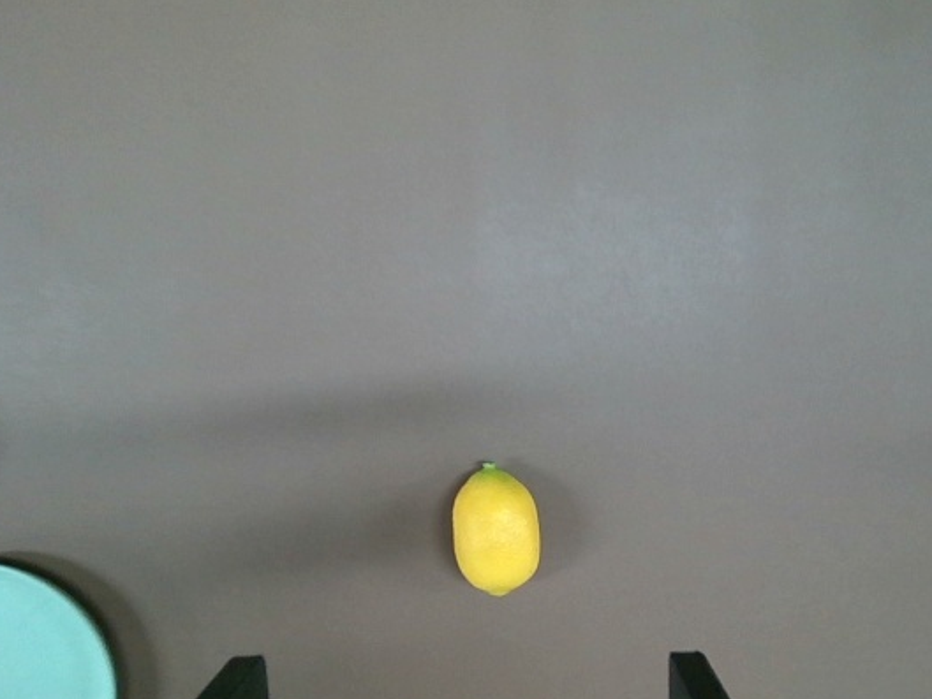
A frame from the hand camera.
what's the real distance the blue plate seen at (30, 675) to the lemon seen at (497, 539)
My estimate is 37.6 cm.
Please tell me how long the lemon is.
Probably 9.1 cm.
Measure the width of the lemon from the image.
Best guess: 5.9 cm.
